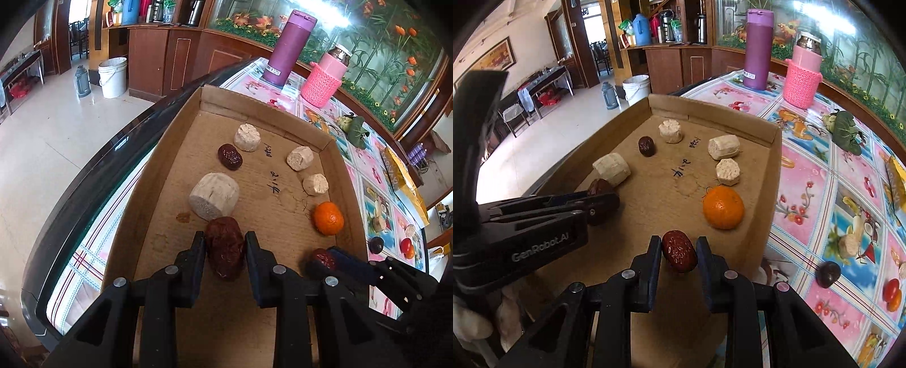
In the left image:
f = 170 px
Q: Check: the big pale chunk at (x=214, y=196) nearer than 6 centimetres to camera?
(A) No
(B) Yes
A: A
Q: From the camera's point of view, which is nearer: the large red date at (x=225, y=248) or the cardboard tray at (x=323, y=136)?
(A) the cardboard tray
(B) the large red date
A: B
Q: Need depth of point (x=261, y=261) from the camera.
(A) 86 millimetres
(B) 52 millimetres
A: A
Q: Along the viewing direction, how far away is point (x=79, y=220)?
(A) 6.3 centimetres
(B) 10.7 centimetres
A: B
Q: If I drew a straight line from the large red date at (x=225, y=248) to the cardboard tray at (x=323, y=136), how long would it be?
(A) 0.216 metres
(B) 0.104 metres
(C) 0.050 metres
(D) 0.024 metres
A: A
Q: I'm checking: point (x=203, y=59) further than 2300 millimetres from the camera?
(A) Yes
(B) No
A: B
